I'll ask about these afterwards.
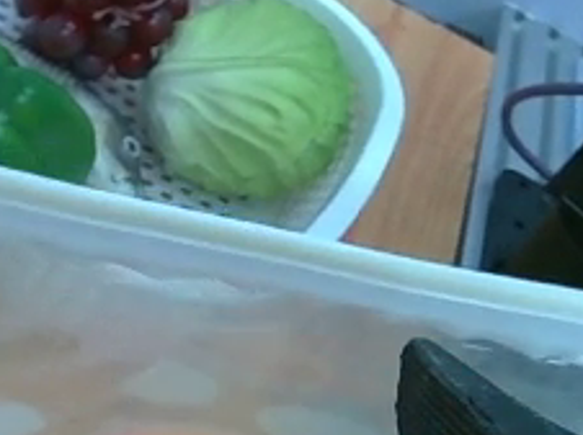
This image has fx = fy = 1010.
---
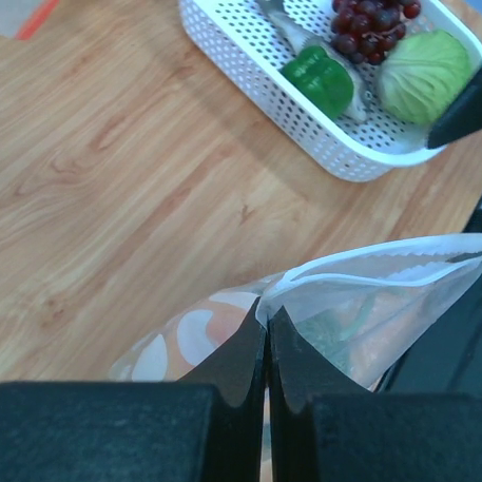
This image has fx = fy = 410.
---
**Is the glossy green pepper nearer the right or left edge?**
Right

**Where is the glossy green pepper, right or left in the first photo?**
Left

